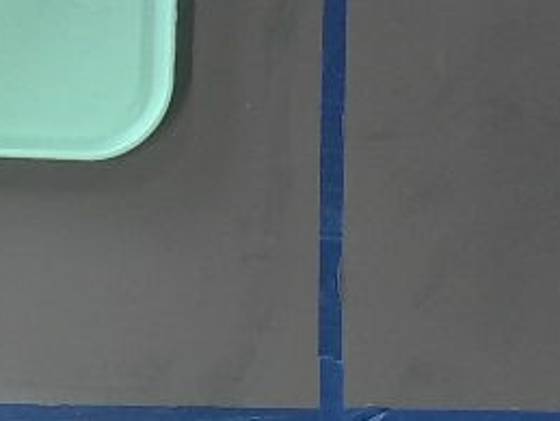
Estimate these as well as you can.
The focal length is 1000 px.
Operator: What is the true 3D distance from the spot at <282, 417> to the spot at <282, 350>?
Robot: ~2.8 centimeters
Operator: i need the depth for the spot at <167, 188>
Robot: Depth: 42.1 centimeters.
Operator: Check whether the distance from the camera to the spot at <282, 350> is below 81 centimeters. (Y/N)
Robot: Y
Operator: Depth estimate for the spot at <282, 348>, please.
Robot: 42.0 centimeters from the camera.
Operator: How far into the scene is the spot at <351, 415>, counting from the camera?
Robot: Estimated at 42.0 centimeters.
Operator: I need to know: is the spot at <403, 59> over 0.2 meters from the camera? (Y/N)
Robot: Y
